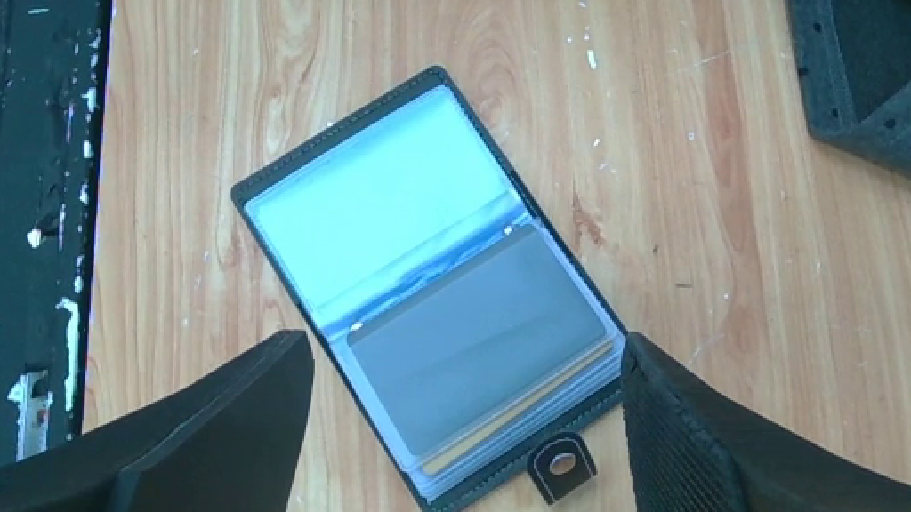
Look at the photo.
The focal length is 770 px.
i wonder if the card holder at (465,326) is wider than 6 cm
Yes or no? yes
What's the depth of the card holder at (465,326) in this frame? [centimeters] Along the camera's viewing axis, the card holder at (465,326) is 29.0 cm out.
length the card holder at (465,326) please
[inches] At its longest, the card holder at (465,326) measures roughly 6.0 in.
